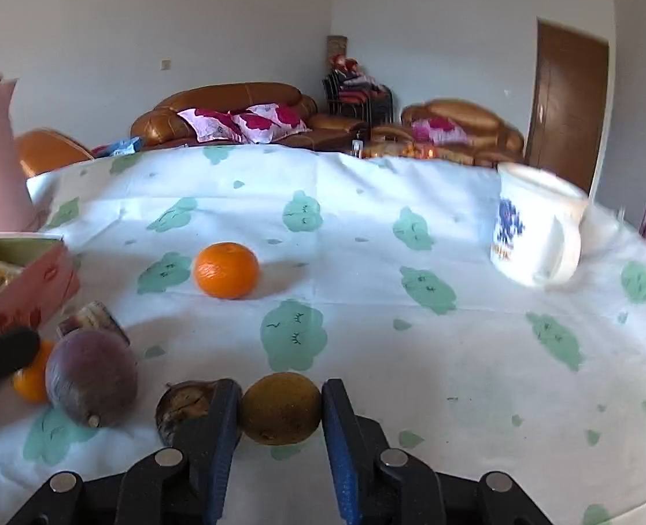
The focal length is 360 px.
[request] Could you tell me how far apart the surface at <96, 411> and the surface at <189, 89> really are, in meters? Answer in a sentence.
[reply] distance from the surface at <96, 411> to the surface at <189, 89> is roughly 3.19 m
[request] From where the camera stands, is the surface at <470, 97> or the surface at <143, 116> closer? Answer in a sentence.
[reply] Of the surface at <470, 97> and the surface at <143, 116>, the lower depth value goes to the surface at <143, 116>.
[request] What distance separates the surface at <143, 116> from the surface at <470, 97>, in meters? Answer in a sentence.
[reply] The 3D distance between the surface at <143, 116> and the surface at <470, 97> comes to 3.41 m.
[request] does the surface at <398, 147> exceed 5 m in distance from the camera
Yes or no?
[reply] No
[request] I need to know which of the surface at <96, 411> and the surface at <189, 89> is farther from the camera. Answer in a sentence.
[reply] Ranking the surface at <96, 411> and the surface at <189, 89> by depth, the farther comes out as the surface at <189, 89>.
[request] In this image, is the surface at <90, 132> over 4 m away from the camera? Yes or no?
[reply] No
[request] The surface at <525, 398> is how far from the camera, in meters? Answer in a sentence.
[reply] Measured from the camera, the surface at <525, 398> is 0.18 m away.
